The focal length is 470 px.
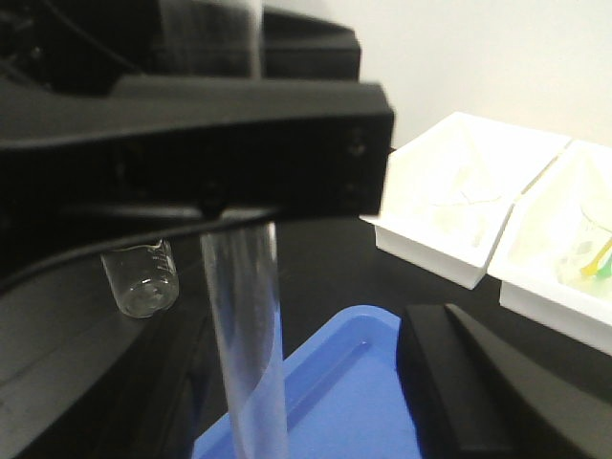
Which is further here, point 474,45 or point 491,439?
point 474,45

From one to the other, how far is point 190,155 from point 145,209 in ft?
0.036

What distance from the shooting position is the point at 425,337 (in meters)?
0.101

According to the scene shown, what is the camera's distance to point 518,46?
25.35 inches

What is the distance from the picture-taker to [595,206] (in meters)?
0.585

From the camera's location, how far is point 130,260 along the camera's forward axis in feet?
1.548

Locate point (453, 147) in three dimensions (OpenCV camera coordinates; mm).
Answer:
(206, -96, 664)

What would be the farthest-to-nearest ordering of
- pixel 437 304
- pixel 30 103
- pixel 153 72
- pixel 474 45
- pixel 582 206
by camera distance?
1. pixel 474 45
2. pixel 582 206
3. pixel 437 304
4. pixel 153 72
5. pixel 30 103

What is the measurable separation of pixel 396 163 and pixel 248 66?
1.662 ft

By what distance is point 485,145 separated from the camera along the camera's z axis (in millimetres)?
666

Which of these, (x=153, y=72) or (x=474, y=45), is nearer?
(x=153, y=72)

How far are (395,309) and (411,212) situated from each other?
150 mm

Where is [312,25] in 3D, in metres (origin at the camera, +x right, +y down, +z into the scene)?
(0.001, -0.054, 0.133)

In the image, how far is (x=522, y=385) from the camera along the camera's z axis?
0.258 ft

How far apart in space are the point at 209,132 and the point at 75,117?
1.7cm

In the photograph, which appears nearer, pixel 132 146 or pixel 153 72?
pixel 132 146

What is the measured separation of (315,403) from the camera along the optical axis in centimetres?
42.1

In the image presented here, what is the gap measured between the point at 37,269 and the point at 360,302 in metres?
0.480

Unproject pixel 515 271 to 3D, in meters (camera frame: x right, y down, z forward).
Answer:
(0.204, 0.054, 0.462)

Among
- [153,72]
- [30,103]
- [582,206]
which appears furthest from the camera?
[582,206]

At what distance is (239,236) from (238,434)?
7.6 centimetres

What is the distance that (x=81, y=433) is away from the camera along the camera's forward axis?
7.3 cm

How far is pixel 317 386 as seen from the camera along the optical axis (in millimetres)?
432
